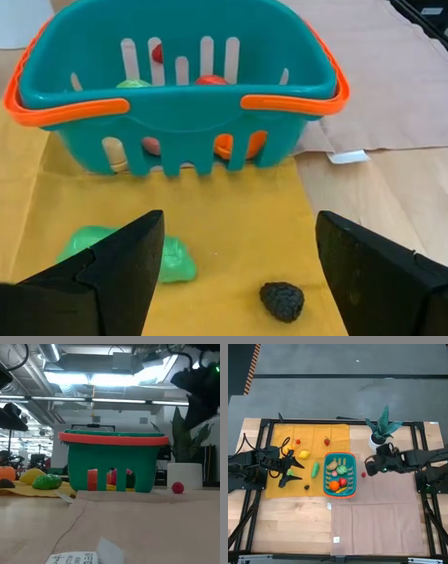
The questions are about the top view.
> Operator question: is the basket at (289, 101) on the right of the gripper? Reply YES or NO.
YES
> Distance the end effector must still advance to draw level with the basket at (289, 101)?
approximately 0.096 m
